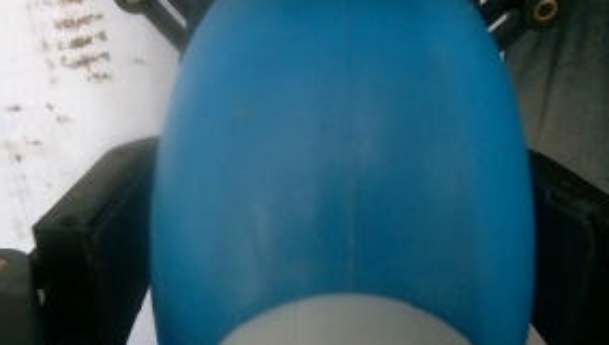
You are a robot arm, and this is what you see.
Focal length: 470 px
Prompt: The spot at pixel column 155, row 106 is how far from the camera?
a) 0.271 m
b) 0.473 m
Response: a) 0.271 m

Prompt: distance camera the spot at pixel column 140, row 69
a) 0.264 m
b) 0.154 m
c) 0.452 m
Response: a) 0.264 m

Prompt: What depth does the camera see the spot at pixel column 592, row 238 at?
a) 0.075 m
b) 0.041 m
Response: a) 0.075 m

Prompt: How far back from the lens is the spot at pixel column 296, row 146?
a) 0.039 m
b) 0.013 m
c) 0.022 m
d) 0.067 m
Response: d) 0.067 m

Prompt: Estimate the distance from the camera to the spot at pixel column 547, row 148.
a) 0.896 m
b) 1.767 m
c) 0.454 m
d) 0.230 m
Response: c) 0.454 m

